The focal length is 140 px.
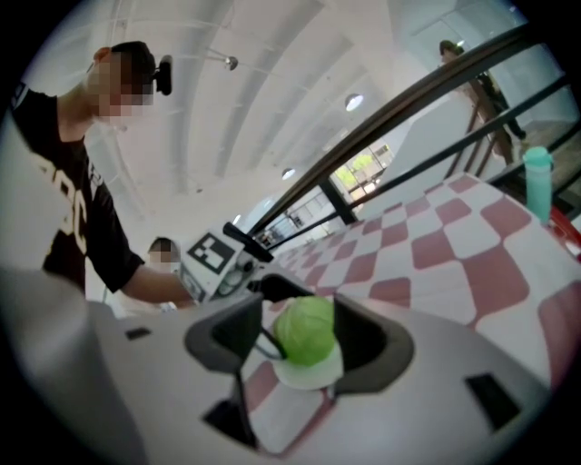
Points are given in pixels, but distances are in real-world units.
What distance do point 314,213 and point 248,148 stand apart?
469.6 cm

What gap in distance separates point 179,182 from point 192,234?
1.97m

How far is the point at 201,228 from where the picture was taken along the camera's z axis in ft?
15.16

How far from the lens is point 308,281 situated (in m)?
0.39

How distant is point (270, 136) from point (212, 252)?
554.7cm

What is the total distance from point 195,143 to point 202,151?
1.756 ft

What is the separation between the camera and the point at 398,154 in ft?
4.57

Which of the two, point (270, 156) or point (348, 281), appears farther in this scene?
point (270, 156)

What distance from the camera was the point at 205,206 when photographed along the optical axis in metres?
4.65

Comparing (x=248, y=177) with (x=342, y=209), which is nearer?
(x=342, y=209)

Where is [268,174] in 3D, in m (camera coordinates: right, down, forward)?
(-1.215, -2.610, 6.190)

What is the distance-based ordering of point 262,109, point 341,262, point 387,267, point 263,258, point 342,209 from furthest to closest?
point 262,109 → point 263,258 → point 342,209 → point 341,262 → point 387,267

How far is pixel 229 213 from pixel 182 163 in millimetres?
2700

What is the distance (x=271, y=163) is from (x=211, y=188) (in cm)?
299.1

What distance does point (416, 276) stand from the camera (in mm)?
165

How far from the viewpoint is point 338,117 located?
5.02m

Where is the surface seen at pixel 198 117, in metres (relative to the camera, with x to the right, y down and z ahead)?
(-1.971, -2.315, 2.000)

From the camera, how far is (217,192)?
4894 mm

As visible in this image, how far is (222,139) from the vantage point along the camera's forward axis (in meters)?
3.31

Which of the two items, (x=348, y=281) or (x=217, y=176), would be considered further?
(x=217, y=176)

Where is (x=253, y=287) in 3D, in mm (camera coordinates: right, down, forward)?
(-66, 96, 210)

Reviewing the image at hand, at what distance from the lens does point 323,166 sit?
556mm

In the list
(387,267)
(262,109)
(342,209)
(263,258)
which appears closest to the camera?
(387,267)
